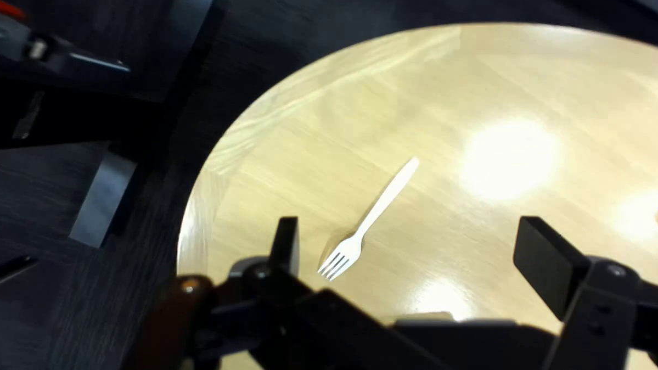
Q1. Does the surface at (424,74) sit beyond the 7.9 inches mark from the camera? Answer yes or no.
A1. yes

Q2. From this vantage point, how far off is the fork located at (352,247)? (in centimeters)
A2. 42.6 centimeters

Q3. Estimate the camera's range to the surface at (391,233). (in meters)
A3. 0.439 meters

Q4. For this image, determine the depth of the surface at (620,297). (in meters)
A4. 0.095 meters

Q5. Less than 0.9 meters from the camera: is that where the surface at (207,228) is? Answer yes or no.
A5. yes

